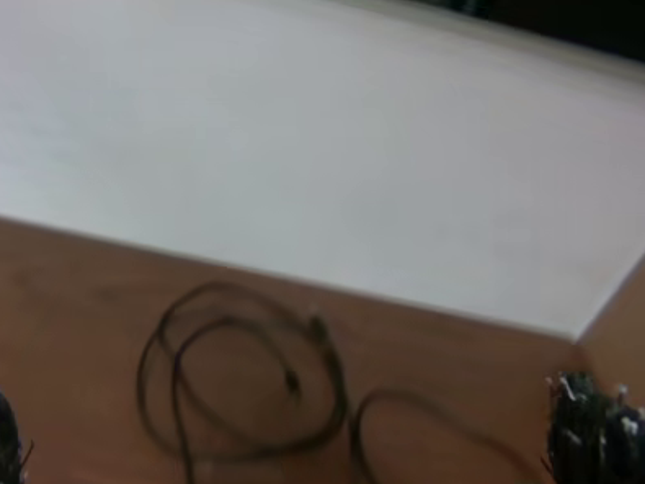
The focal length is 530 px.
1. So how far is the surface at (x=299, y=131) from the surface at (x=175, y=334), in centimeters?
28 centimeters
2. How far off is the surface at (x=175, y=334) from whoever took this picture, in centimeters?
62 centimeters
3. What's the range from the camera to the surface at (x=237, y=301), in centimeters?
69 centimeters
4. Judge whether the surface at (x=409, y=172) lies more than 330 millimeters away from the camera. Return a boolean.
true
